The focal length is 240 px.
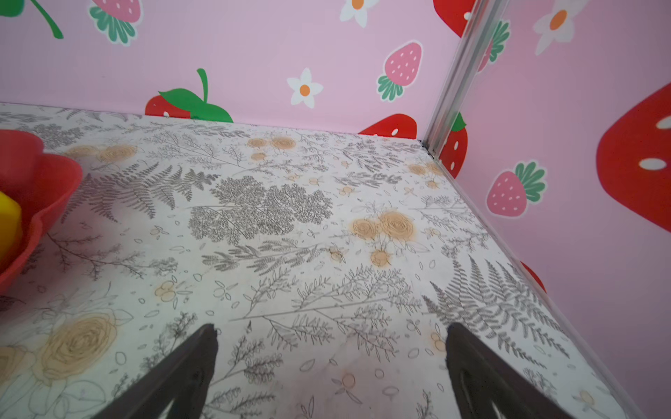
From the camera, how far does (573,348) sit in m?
0.20

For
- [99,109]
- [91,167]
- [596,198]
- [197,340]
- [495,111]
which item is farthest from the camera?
[99,109]

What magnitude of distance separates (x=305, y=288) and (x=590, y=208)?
11.92 inches

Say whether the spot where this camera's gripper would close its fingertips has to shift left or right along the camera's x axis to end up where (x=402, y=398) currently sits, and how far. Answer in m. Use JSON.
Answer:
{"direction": "right", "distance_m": 0.048}

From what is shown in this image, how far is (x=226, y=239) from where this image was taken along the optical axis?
23.0 cm

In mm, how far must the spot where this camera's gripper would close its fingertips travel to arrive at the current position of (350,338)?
98

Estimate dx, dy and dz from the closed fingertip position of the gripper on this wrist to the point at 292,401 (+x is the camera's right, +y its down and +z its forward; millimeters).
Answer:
(-24, 66, 53)

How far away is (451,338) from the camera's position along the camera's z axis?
9.1cm

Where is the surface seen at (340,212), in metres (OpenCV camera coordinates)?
(0.011, 0.010, 0.281)

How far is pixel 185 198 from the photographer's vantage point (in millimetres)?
262

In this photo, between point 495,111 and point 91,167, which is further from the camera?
point 495,111

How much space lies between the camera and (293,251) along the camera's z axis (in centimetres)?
23.0

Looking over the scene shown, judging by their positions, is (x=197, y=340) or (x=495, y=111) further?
(x=495, y=111)

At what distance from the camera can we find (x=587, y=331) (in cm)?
24.5

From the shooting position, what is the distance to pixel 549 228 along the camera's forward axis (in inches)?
11.16

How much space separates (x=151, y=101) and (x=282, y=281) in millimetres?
414

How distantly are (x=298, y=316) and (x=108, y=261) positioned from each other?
0.17 metres

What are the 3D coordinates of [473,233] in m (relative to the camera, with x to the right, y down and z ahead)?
(0.171, 0.034, 0.284)

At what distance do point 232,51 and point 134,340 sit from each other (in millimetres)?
389

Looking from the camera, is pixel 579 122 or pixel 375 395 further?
pixel 579 122

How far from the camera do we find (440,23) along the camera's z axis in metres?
0.39

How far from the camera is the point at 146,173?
28.4cm

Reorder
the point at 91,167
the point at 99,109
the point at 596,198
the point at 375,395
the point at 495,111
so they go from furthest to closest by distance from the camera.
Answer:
the point at 99,109 > the point at 495,111 > the point at 91,167 > the point at 596,198 > the point at 375,395

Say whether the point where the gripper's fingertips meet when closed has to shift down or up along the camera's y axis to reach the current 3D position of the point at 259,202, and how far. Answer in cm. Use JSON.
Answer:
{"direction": "up", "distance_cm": 5.1}

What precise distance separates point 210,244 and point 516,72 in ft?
1.46

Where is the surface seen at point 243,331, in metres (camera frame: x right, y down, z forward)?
(-0.065, 0.088, 0.172)

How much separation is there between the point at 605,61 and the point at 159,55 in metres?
0.57
